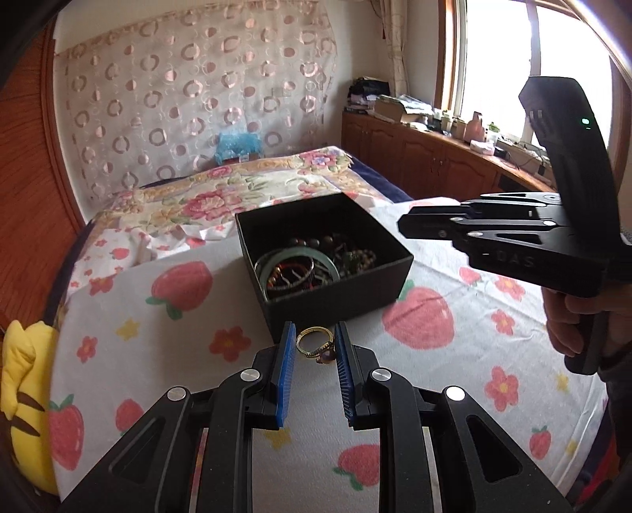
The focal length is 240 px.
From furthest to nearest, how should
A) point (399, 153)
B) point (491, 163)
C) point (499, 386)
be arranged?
point (399, 153)
point (491, 163)
point (499, 386)

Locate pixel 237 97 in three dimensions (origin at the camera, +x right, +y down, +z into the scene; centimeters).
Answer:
(-61.6, -134.8, 150.1)

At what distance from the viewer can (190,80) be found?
122.3 cm

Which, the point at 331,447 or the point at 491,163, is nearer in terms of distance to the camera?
the point at 331,447

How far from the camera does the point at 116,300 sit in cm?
21.6

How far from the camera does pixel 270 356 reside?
0.295ft

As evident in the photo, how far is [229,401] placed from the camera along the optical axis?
62 mm

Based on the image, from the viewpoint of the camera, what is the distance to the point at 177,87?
1207 mm

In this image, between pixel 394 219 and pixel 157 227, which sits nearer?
pixel 394 219

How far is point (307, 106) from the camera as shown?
174.1 cm

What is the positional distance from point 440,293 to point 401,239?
0.318ft

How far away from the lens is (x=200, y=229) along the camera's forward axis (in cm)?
77.6

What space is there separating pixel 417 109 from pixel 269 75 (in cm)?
116.7

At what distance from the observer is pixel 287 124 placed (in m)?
1.794

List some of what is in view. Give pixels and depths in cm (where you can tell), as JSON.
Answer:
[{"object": "black box", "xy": [336, 294], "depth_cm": 17.9}, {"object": "flowered blanket", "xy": [221, 197], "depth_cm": 99.9}, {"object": "yellow plush toy", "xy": [24, 407]}, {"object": "green bangle", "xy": [294, 263]}, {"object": "dark stone", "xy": [316, 345]}]

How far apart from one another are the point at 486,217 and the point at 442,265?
0.134 metres

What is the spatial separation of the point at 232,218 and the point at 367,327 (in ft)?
2.560

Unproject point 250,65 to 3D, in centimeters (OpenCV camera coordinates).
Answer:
(-50.7, -157.6, 134.2)
